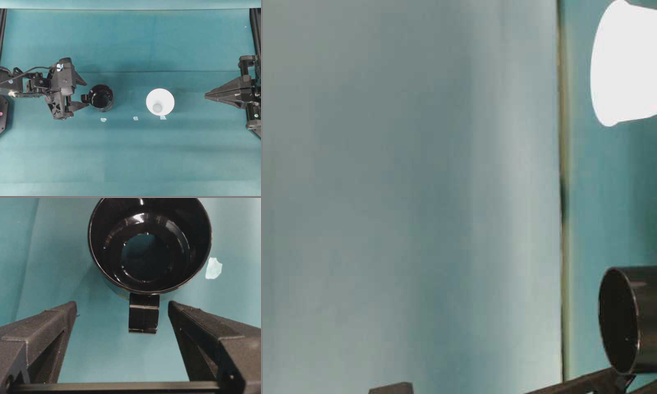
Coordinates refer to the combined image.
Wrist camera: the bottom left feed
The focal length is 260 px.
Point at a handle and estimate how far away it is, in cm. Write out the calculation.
Position in the image: (143, 313)
Endpoints: (142, 332), (145, 294)
Span in pixels = sqrt((145 - 142)^2 + (332 - 294)^2) = 38 px
Real span ≈ 2.1 cm
Depth = focal length * real span / span in pixels = 260 * 2.1 / 38 = 14.4 cm
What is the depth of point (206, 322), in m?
0.116
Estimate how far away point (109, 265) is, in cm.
19.4
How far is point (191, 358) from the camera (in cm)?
13.2
